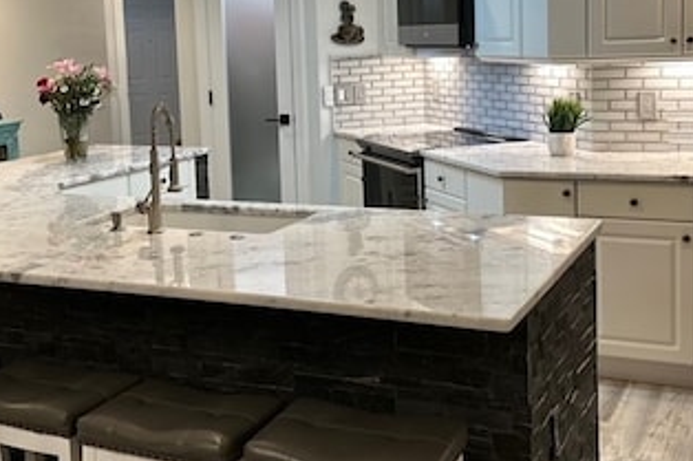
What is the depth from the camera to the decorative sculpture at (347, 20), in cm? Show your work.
Opposite edges: (346, 0), (346, 46)
Real size across the view ≈ 29.2 cm
Apparent size = 46 - 0 = 46 px
Focal length ≈ 940 px
Distance from the camera = focal length × real size / apparent size = 940 × 29.2 / 46 = 596.7 cm
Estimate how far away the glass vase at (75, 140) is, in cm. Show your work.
Opposite edges: (74, 114), (74, 161)
Real size across the view ≈ 24.2 cm
Apparent size = 161 - 114 = 47 px
Distance from the camera = focal length × real size / apparent size = 940 × 24.2 / 47 = 484.0 cm
